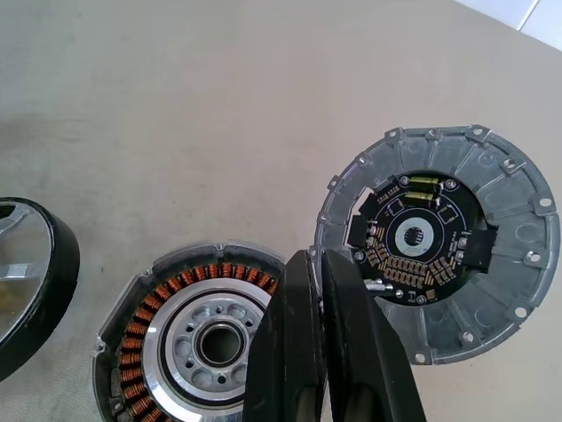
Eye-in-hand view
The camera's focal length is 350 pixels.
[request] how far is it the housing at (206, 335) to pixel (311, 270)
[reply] Roughly 74 millimeters.
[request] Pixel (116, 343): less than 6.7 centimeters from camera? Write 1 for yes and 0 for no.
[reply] 0
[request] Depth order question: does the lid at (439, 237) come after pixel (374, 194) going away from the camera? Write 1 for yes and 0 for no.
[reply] 0
